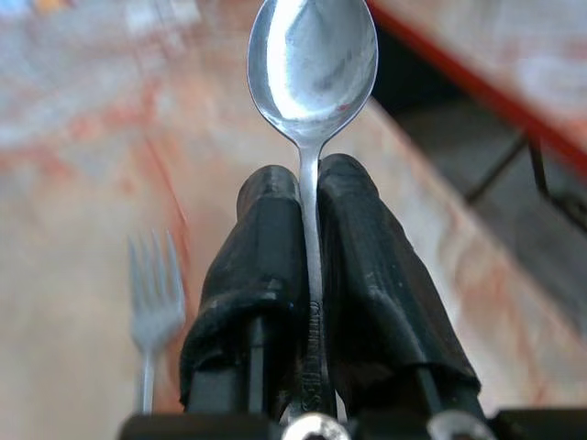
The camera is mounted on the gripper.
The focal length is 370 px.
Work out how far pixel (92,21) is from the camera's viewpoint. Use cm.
Depth: 39 centimetres.

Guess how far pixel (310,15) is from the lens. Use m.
0.12 metres from the camera.

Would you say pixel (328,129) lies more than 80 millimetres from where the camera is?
yes

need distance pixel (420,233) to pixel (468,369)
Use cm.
Looks like 12 centimetres.

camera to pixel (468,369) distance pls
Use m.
The camera is 0.07 metres from pixel (468,369).

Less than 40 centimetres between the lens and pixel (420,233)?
yes

